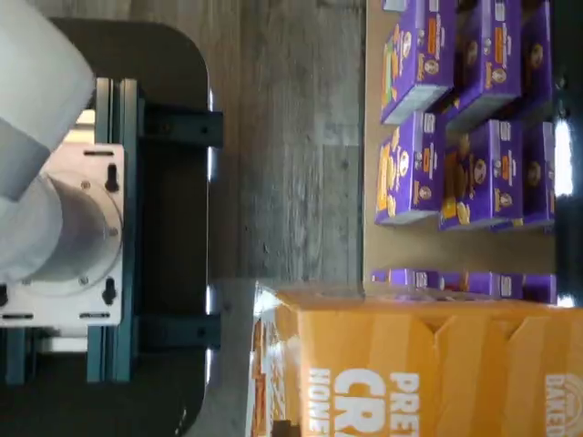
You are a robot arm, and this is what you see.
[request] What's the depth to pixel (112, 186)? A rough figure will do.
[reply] About 23 inches from the camera.
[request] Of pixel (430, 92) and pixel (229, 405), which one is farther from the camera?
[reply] My answer is pixel (229, 405).
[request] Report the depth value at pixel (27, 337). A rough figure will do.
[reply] About 23 inches from the camera.
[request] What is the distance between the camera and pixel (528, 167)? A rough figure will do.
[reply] About 33 inches from the camera.
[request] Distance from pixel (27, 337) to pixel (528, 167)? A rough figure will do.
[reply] That's roughly 28 inches.
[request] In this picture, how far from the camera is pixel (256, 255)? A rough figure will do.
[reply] The camera is 39 inches from pixel (256, 255).
